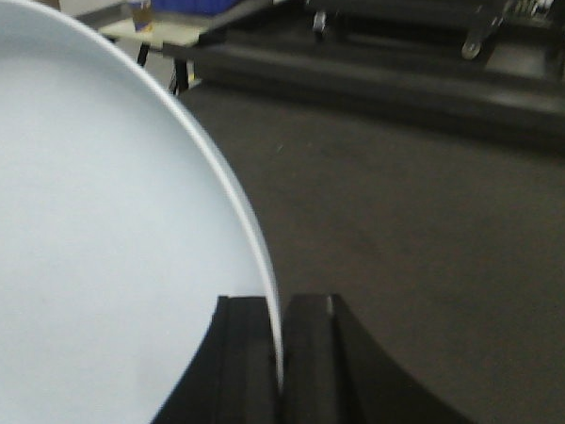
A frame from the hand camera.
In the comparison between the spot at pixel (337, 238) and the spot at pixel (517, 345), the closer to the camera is the spot at pixel (517, 345).
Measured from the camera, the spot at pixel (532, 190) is 791 millimeters away.
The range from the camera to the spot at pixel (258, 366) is 93 millimeters.
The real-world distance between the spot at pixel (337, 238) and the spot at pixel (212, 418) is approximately 622 millimeters.
